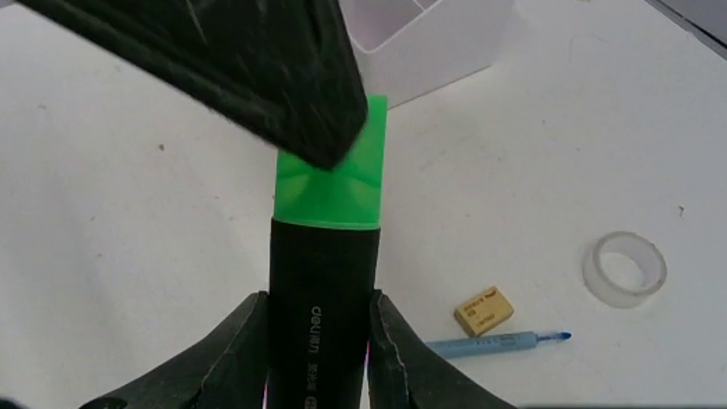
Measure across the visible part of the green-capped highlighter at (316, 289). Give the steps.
Actual size ≈ 2.5 cm
Opposite edges: (270, 287), (370, 293)
Size in the image = √((370 − 270)² + (293 − 287)²) = 100 px
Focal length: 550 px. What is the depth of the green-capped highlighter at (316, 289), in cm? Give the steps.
Distance from the camera = focal length × actual size / size in the image = 550 × 2.5 / 100 = 13.8 cm
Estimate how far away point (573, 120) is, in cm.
45.8
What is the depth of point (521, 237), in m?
0.397
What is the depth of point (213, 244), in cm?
39.4
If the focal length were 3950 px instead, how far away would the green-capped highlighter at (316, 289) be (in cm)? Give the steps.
Distance from the camera = focal length × actual size / size in the image = 3950 × 2.5 / 100 = 98.8 cm
